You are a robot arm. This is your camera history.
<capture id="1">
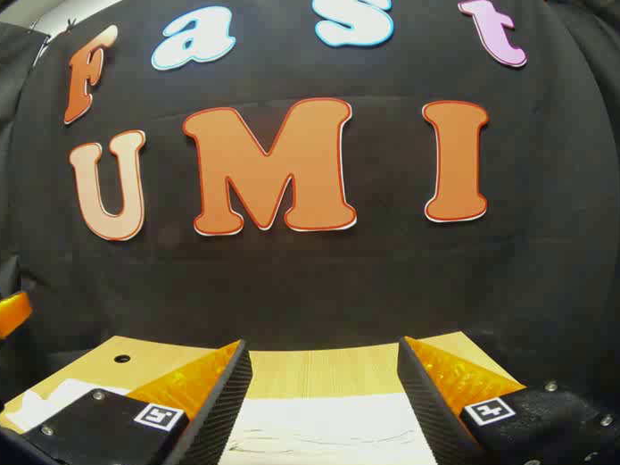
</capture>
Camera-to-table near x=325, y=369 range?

The camera is 63.1 cm from the table near x=325, y=369.

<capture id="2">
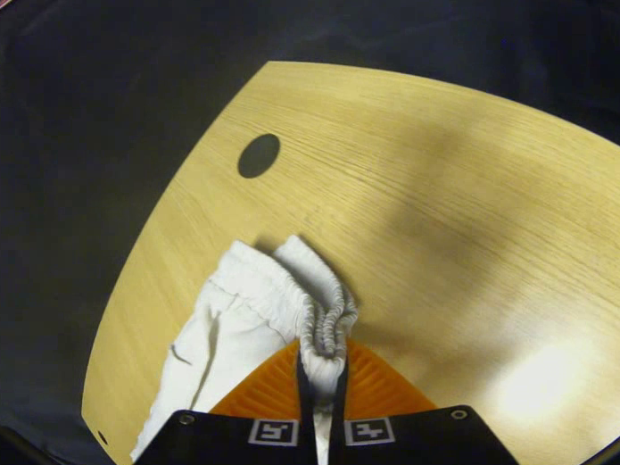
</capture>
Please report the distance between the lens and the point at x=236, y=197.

Its depth is about 26.7 cm.

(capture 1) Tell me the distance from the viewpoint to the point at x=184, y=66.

I'd say 54.6 cm.

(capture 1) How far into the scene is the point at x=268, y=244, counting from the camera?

I'd say 63.2 cm.

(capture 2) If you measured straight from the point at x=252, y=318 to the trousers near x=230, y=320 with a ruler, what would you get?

About 2.2 cm, straight-line.

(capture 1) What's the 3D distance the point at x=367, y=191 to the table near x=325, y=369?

49.5 cm or so.

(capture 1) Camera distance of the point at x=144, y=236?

The camera is 61.6 cm from the point at x=144, y=236.

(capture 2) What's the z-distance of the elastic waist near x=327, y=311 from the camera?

The camera is 16.2 cm from the elastic waist near x=327, y=311.

